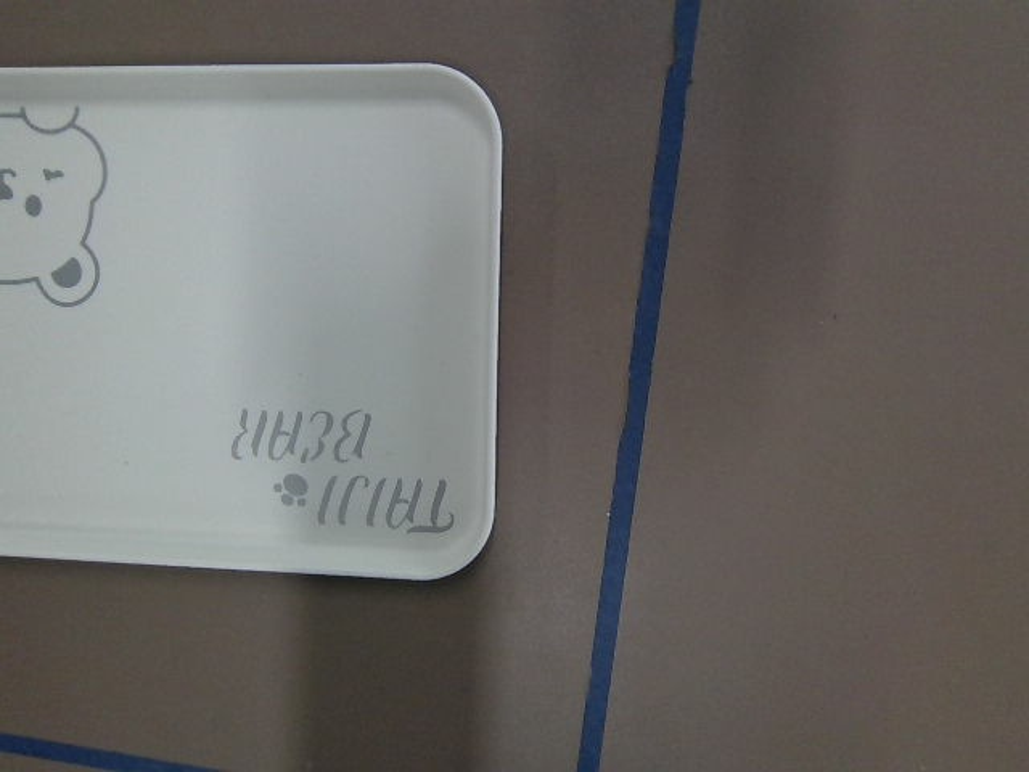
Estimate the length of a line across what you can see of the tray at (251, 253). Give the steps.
Physical size ≈ 22.8 cm
Opposite edges: (250, 66), (250, 568)
Apparent size = 568 − 66 = 502 px
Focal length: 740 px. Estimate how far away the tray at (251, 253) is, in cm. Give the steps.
Depth = focal length × physical size ÷ apparent size = 740 × 22.8 ÷ 502 = 33.6 cm
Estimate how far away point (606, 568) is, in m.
0.340
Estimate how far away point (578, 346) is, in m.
0.332
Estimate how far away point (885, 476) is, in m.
0.327
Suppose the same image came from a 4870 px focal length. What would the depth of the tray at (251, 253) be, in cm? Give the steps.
Depth = focal length × physical size ÷ apparent size = 4870 × 22.8 ÷ 502 = 221.2 cm
